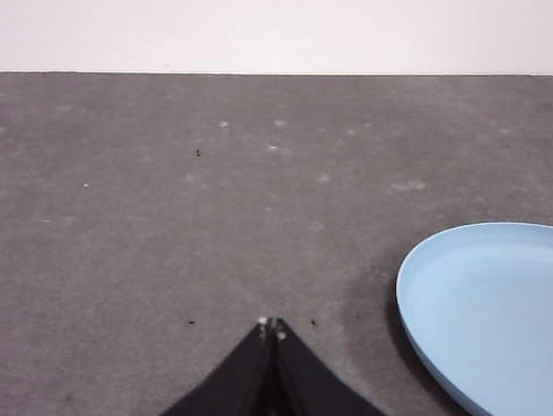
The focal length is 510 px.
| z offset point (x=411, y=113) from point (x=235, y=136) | 9 cm |
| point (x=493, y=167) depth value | 52 cm |
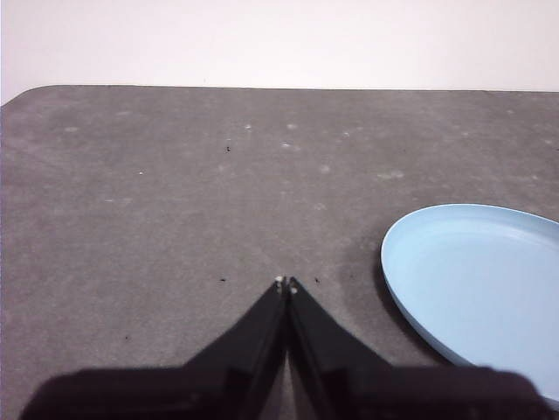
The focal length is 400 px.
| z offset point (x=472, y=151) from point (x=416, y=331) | 28 cm |
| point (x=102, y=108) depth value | 61 cm |
